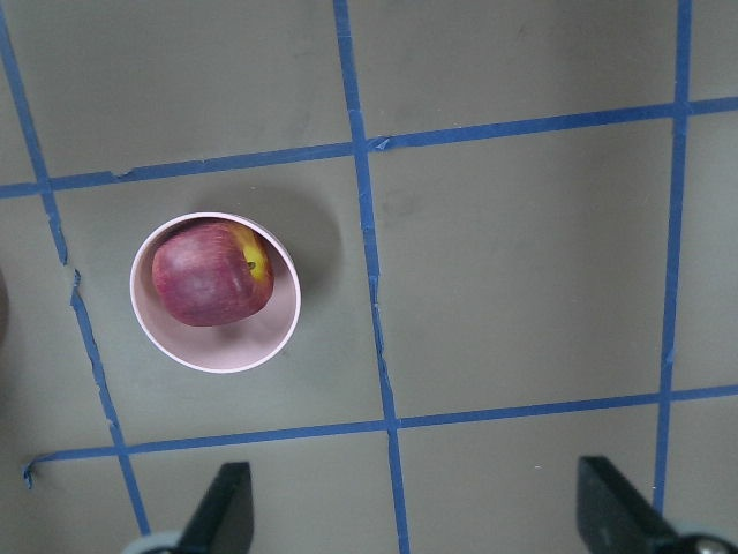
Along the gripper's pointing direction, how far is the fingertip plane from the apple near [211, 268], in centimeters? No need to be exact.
20cm more.
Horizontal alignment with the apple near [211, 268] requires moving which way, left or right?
left
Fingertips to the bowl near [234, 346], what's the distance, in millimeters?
Estimated at 277mm.
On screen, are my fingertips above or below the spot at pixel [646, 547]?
The fingertips appear above the spot at pixel [646, 547] in the picture.
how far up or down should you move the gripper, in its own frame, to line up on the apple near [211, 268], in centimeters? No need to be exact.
Move 4cm up.
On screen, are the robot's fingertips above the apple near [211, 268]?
No.
